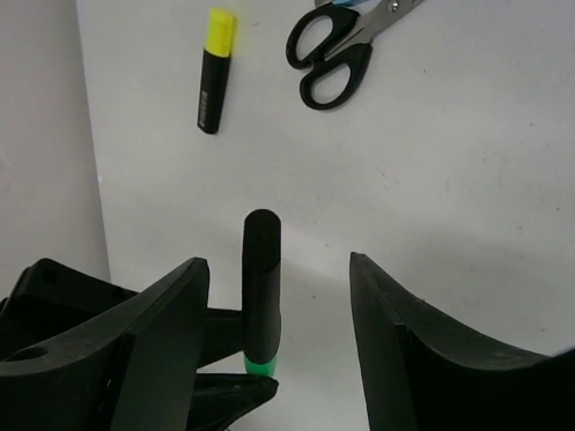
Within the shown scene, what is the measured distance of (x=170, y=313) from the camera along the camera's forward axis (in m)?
0.101

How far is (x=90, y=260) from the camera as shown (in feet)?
2.426

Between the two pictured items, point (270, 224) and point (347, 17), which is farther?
point (347, 17)

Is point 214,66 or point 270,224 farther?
point 214,66

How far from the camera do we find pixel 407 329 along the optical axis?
84 mm

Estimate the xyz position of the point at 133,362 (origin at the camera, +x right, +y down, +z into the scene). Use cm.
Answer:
(-2.6, 2.5, 7.9)

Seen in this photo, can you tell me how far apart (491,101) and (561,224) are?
68mm

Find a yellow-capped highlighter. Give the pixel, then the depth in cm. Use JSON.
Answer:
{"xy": [214, 69], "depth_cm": 37.4}

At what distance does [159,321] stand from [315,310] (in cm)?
27.8

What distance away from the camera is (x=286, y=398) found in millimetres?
422

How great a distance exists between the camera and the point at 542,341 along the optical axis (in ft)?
0.756

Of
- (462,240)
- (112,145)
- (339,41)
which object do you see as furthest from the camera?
(112,145)

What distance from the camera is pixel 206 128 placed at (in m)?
0.407

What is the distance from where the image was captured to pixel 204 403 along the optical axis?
0.672 feet

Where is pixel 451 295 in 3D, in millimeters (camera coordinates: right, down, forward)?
(96, 46, 265)

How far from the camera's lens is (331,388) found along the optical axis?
0.368 meters

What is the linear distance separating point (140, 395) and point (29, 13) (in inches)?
27.95

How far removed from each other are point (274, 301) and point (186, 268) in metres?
0.040
